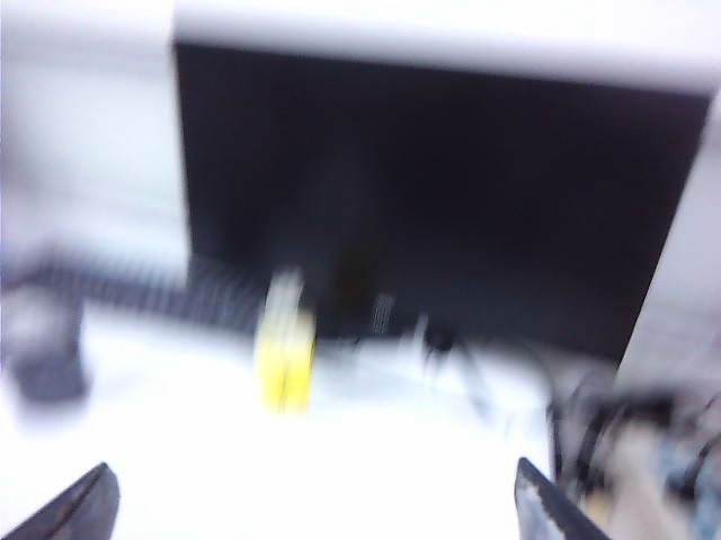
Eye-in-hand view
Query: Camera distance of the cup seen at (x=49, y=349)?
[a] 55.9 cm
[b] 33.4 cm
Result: a
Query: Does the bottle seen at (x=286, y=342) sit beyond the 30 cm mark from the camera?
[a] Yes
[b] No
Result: a
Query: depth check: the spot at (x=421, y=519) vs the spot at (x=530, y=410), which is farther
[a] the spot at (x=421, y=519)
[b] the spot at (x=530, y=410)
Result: b
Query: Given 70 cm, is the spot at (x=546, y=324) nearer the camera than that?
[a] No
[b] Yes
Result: b
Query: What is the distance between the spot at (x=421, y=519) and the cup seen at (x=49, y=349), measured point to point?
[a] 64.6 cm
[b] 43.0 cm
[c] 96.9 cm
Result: b
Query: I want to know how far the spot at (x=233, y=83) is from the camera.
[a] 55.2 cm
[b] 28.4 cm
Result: a
